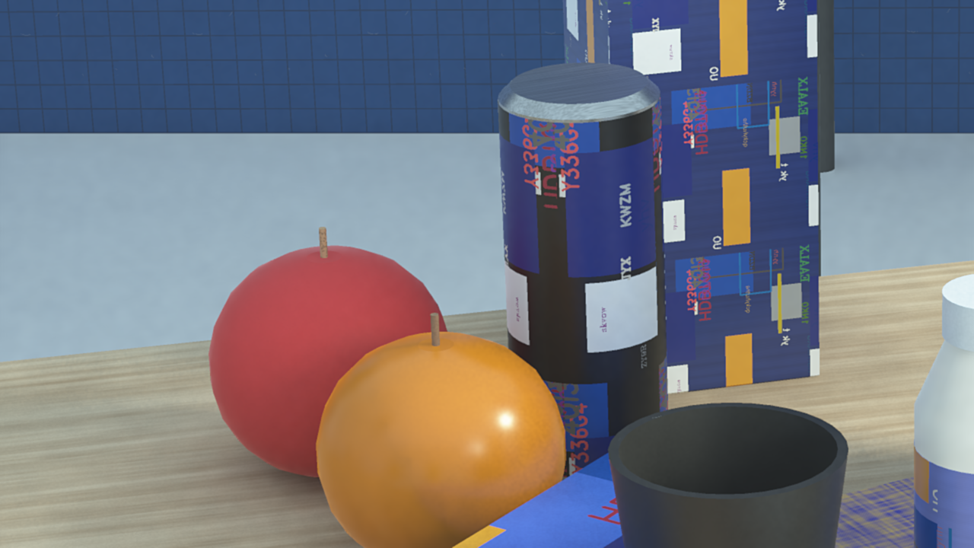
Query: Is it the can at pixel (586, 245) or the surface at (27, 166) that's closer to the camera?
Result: Pretty sure it's the can at pixel (586, 245).
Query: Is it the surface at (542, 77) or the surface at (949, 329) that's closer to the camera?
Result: Pretty sure it's the surface at (949, 329).
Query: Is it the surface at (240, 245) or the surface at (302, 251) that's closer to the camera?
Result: Pretty sure it's the surface at (302, 251).
